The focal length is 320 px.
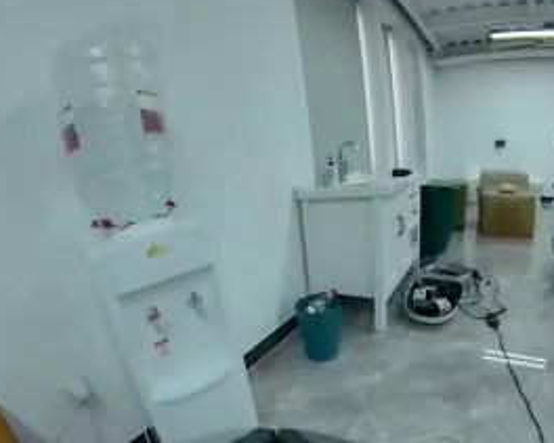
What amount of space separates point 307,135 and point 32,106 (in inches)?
55.20

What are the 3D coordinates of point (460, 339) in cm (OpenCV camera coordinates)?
(96.8, 58.9, 144.2)

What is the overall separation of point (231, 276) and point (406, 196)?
1.213 metres

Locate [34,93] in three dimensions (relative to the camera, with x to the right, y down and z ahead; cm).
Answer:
(-67.3, -38.3, 75.8)

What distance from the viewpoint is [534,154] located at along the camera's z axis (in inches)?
168.26

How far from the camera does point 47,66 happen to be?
77.9cm

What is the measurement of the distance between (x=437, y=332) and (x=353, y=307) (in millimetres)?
570

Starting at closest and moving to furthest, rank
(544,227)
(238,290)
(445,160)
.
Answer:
(238,290), (544,227), (445,160)

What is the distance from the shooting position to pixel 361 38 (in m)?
2.992

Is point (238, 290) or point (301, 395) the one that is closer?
point (301, 395)

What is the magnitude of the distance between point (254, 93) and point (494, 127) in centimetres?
485.8

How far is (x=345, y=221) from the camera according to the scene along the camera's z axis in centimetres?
165.2

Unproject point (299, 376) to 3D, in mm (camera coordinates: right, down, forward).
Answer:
(103, 717, 1351)

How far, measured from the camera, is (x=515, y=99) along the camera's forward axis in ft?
14.201

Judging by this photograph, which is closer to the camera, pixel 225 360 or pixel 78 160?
pixel 78 160

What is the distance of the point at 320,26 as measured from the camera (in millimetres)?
2332

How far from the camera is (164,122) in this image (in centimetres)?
75.5

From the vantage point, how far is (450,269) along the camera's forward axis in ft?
6.788

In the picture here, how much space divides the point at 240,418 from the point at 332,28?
2.836 metres

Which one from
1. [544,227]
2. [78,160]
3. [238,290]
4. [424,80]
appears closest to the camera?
[78,160]

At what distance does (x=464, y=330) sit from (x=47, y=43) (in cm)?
214.7

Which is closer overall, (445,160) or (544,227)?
(544,227)

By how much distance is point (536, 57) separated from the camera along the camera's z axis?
4.031 meters
